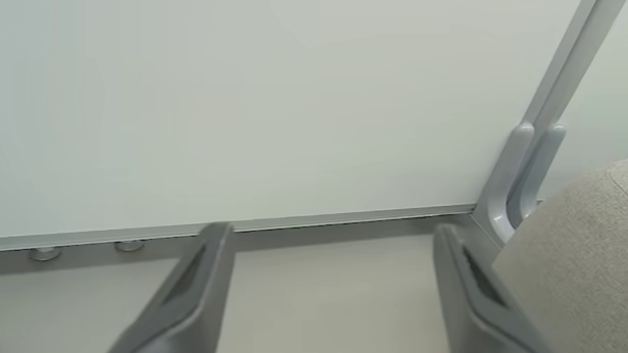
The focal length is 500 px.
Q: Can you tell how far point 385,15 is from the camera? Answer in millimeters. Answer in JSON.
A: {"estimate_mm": 571}
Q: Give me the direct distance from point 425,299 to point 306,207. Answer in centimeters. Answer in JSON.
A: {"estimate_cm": 22.6}
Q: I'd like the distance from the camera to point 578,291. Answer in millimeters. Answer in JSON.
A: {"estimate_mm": 444}
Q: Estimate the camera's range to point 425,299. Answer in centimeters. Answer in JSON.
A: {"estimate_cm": 72.7}
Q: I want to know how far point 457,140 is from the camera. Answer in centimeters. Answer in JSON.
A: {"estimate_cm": 72.9}
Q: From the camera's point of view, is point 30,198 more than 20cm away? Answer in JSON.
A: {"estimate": true}
